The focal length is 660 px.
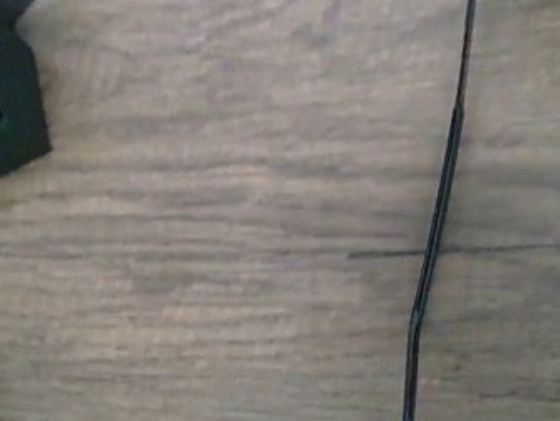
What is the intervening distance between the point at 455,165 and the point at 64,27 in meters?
0.17

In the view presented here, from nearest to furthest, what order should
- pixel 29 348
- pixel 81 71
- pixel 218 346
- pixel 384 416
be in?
pixel 384 416
pixel 218 346
pixel 29 348
pixel 81 71

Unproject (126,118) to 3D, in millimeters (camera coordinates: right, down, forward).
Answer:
(-56, -34, 239)

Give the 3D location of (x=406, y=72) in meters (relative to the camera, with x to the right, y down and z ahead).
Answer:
(0.040, -0.043, 0.210)

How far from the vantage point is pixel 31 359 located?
0.714ft

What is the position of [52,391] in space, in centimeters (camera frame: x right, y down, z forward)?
(-7.5, 6.0, 21.1)

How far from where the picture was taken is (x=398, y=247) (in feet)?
0.63

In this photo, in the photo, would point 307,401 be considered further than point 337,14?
No

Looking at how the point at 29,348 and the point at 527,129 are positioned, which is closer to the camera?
the point at 527,129

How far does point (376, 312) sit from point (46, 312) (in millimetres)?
114

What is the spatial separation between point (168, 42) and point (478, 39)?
110 mm

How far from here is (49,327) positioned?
21.9cm

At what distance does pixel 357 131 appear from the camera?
209 millimetres

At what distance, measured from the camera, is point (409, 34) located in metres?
0.21

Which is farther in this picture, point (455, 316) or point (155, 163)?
point (155, 163)

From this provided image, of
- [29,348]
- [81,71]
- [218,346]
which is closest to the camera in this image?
[218,346]

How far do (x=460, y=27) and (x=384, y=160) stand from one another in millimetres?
49

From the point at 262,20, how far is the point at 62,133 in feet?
0.28

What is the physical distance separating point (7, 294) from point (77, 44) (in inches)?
4.01

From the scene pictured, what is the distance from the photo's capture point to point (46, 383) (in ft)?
0.70

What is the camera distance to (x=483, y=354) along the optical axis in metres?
0.17

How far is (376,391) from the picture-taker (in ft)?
0.59

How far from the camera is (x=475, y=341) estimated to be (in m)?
0.18
